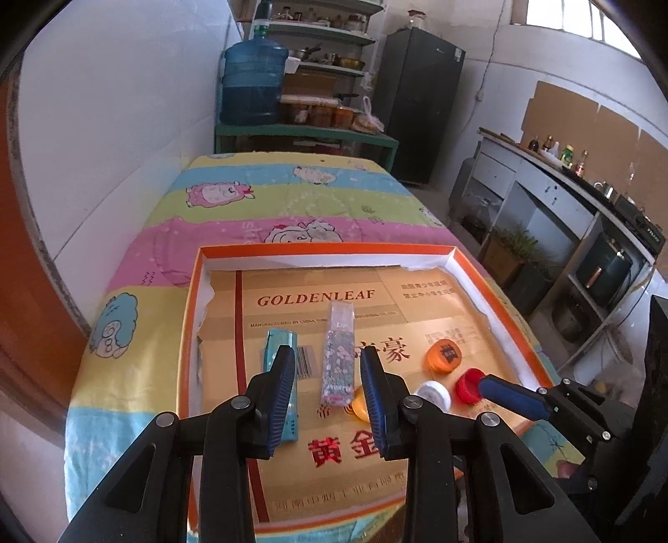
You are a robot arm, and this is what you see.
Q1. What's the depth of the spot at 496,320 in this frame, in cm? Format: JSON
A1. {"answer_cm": 23.9}

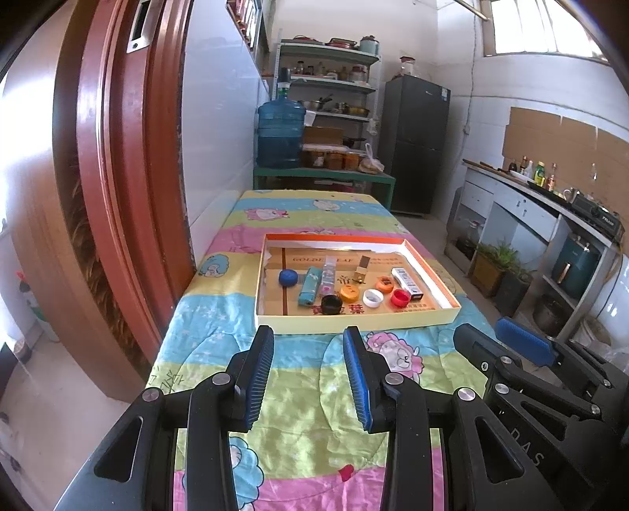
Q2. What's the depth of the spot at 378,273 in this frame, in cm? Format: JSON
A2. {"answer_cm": 42.2}

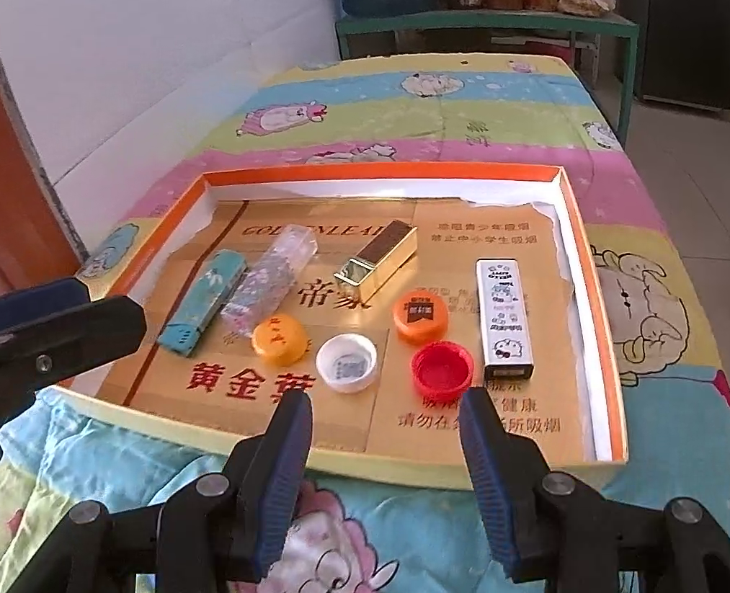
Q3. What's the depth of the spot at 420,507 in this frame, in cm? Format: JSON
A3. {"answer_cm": 17.2}

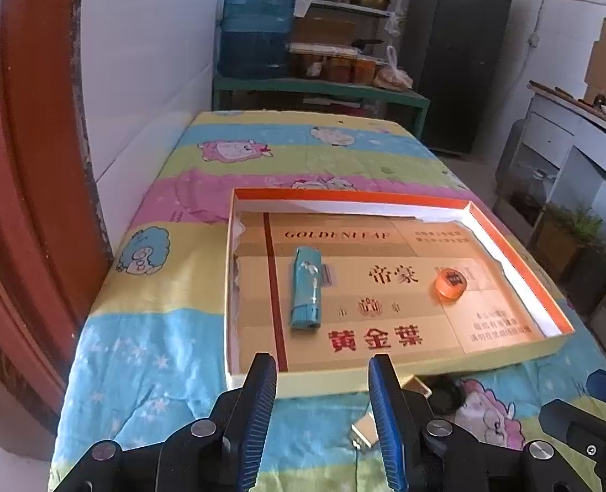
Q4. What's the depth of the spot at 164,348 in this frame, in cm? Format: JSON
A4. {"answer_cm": 22.5}

